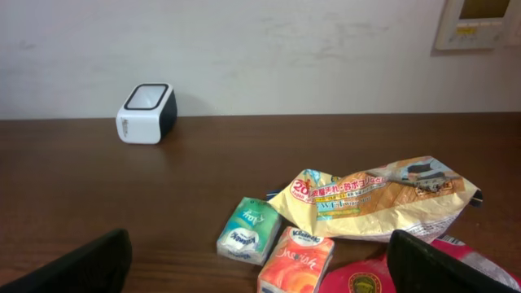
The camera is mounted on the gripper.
In this wrist-cam shot, is the snack packet at column 409, row 195 right of the fingers?
a) Yes
b) No
a)
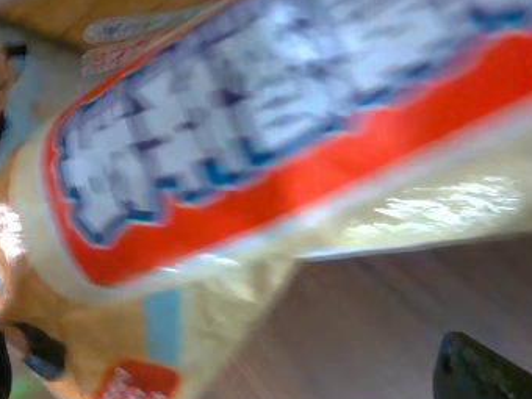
In this wrist-cam shot, is the snack packet at column 415, row 69 right of the fingers?
a) Yes
b) No
a)
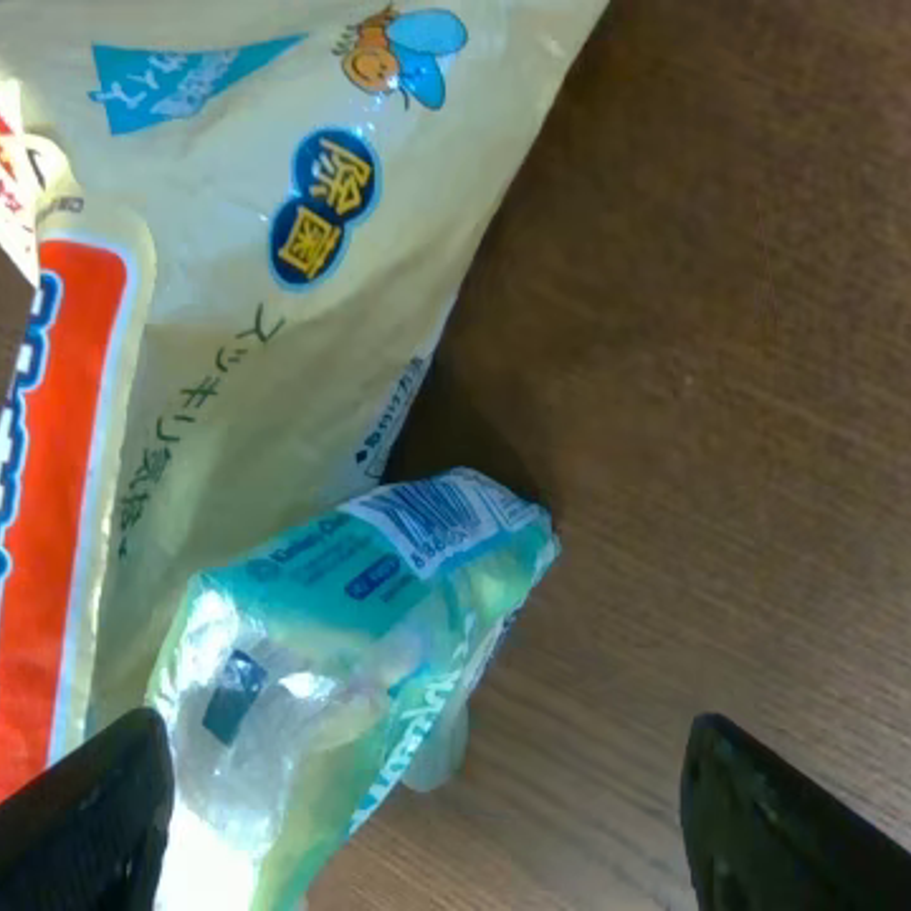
In this wrist-cam shot, is the snack packet at column 231, row 163 right of the fingers?
a) No
b) Yes
a)
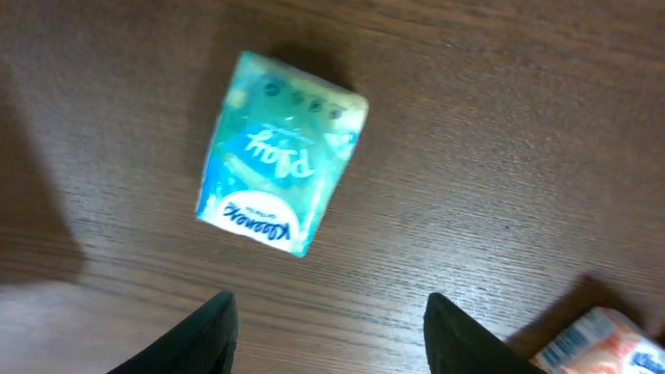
In this wrist-cam shot, is the snack packet at column 601, row 346 right of the fingers?
a) No
b) Yes
b)
